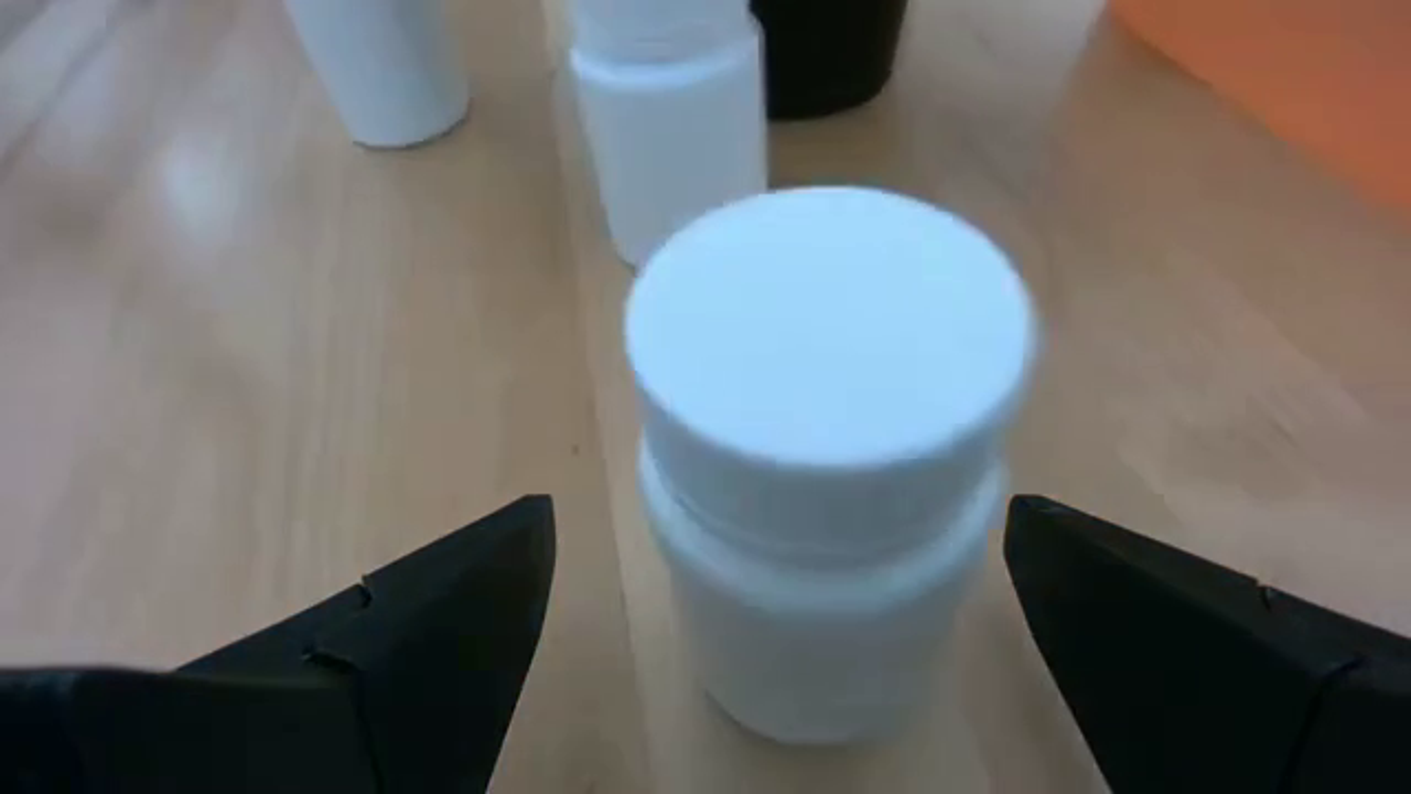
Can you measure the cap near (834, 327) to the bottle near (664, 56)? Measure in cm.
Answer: 9.6 cm
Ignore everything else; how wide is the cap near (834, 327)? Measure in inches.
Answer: 1.3 in
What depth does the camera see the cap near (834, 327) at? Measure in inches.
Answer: 2.4 in
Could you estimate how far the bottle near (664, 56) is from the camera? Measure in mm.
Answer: 135 mm
